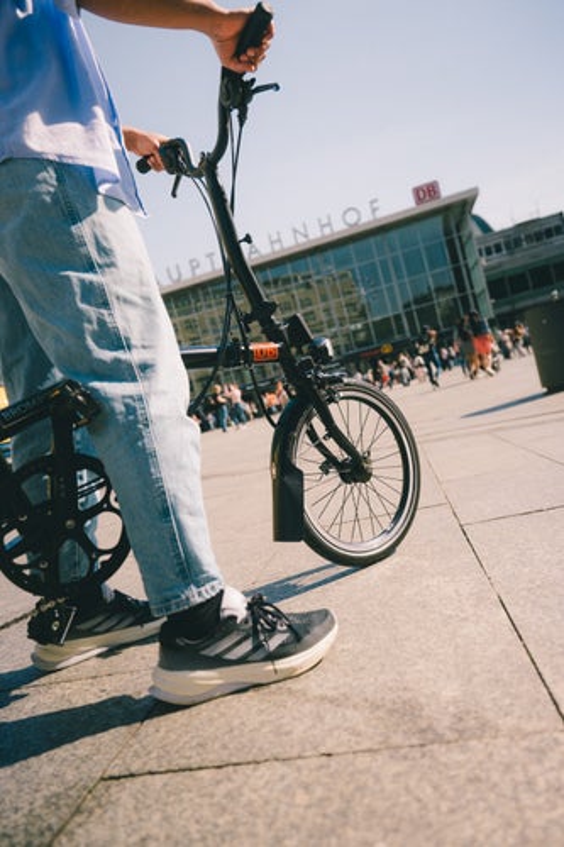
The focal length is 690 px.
| estimated depth of the black and white sneaker at 241,651 | 104.5cm |
| the white sneaker sole at 234,676 distance from viewpoint | 103.6cm |
| point 68,234 depth | 102.4cm |
| point 9,36 distance from viewpoint | 101.8cm |
| distance from camera to point 219,612 | 106.5cm |
